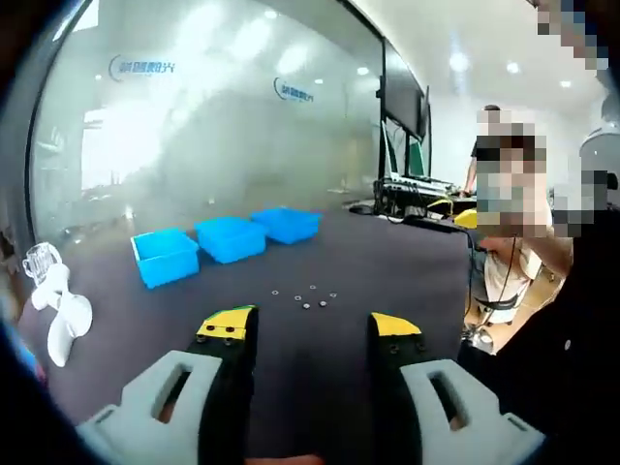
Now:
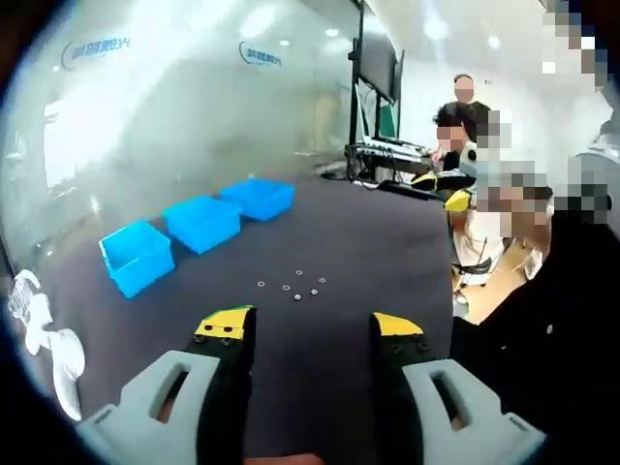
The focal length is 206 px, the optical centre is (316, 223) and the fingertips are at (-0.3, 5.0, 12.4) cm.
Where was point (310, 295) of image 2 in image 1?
[319, 306]
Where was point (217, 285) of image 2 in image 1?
[234, 290]
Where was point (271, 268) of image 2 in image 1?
[288, 282]
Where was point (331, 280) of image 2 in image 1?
[343, 296]
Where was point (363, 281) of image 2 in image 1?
[374, 299]
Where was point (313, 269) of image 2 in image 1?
[327, 285]
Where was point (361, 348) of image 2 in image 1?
[361, 355]
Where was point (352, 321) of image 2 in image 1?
[357, 331]
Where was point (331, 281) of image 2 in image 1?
[343, 296]
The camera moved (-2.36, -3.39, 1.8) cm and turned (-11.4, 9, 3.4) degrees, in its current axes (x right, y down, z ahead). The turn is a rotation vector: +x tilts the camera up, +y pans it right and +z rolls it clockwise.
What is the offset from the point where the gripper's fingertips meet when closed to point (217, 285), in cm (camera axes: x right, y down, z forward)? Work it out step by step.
Match in image 1: (234, 290)
Lens distortion: significant, but it mostly cancels in the depth
Corrected for the turn = (234, 290) rotated by (11.4, -9, -3.4) degrees = (202, 256)
Shift in y = 256 − 285 = -29 px
Pixels from centre = 256 − 223 = 33 px
Depth = (focal length × move down − pixels from centre × move ahead) / shift = (206 × (-3.39) − 33 × 1.8) / (-29) = (-698.34 − 59.4) / (-29) = -757.74 / (-29) = 26.1 cm
Right of the camera ≈ -14.1 cm
Down from the camera ≈ 8.8 cm
From the fingertips = (right, down, depth) − fingertips = (-14.1, 8.8, 26.1) − (-0.3, 5.0, 12.4) = (-13.8, 3.8, 13.7) cm
Would the fingertips close on that exact spot? no
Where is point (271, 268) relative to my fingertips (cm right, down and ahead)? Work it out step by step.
Match in image 1: (288, 282)
Lens distortion: small
Corrected for the turn = (288, 282) rotated by (11.4, -9, -3.4) degrees = (258, 243)
Shift in y = 243 − 268 = -25 px
Pixels from centre = 243 − 223 = 20 px
Depth = (focal length × move down − pixels from centre × move ahead) / shift = (206 × (-3.39) − 20 × 1.8) / (-25) = (-698.34 − 36) / (-25) = -734.34 / (-25) = 29.4 cm
Right of the camera ≈ -6.5 cm
Down from the camera ≈ 6.7 cm
From the fingertips = (right, down, depth) − fingertips = (-6.5, 6.7, 29.4) − (-0.3, 5.0, 12.4) = (-6.2, 1.7, 17.0) cm
Would the fingertips close on that exact spot? no
